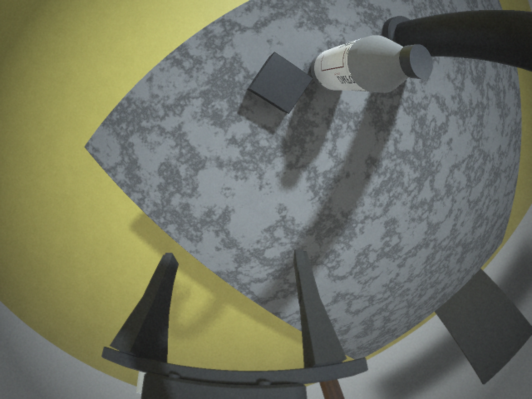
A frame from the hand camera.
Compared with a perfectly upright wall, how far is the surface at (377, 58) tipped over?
26 degrees.
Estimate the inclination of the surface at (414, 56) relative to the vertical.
89 degrees.
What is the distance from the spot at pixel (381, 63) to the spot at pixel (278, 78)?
133 mm.
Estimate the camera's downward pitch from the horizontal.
61 degrees.
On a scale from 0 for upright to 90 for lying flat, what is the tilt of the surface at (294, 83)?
90 degrees.
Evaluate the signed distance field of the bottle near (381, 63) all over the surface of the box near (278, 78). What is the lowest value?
15 mm.
